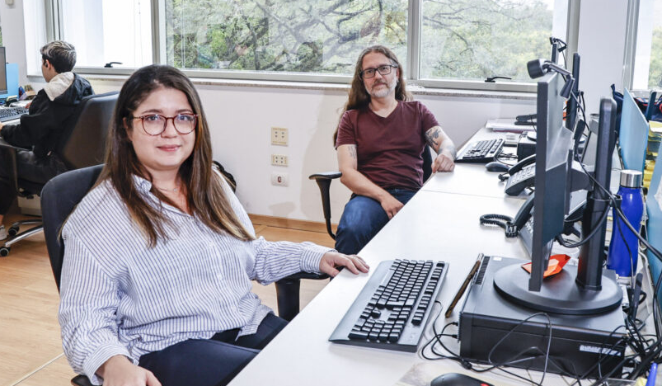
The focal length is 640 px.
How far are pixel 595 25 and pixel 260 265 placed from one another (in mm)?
2569

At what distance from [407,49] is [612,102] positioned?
282 cm

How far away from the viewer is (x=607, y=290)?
46.3 inches

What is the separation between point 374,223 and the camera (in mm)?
2545

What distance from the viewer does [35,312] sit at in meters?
2.99

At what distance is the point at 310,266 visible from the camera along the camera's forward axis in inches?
63.4

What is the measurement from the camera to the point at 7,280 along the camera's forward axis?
11.1ft

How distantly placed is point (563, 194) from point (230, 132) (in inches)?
133

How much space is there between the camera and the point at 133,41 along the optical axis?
4.63 metres

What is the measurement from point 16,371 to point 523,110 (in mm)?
2787

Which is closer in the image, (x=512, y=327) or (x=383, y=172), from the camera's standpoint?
(x=512, y=327)

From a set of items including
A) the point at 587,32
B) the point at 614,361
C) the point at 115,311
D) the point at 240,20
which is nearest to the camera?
the point at 614,361

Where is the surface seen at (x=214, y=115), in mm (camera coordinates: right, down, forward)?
(-769, -511, 4274)

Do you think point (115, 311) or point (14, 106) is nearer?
point (115, 311)

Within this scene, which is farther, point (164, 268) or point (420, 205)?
point (420, 205)

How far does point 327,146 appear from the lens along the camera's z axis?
3985 mm

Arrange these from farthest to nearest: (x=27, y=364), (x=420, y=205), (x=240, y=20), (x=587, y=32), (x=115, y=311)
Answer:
(x=240, y=20) > (x=587, y=32) > (x=27, y=364) > (x=420, y=205) > (x=115, y=311)

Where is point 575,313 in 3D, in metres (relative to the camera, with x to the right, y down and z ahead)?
(0.42, 0.21, 1.10)

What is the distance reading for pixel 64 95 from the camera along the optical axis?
141 inches

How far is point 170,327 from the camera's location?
1426mm

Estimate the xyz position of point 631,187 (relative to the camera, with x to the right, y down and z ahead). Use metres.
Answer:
(0.67, -0.01, 1.40)

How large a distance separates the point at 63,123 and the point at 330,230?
1.86 metres

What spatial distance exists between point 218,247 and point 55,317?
1.77 m
